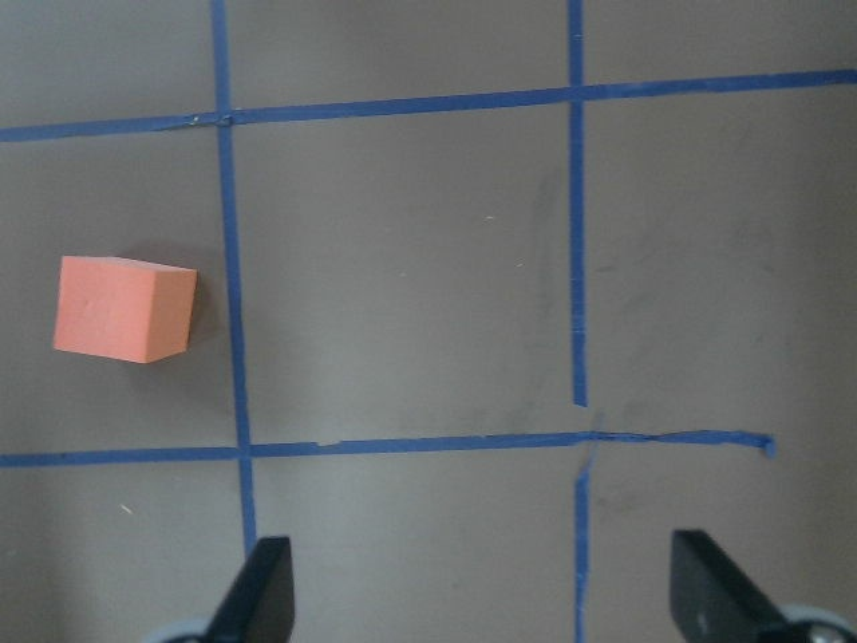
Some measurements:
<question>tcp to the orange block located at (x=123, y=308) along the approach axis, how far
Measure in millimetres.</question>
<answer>229 millimetres.</answer>
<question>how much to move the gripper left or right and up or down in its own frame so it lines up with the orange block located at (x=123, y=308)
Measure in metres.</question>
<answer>0.205 metres to the left, 0.043 metres up.</answer>
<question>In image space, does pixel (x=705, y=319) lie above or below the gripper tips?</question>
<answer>Above.</answer>
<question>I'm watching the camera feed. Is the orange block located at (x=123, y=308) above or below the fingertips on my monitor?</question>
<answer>Above.</answer>
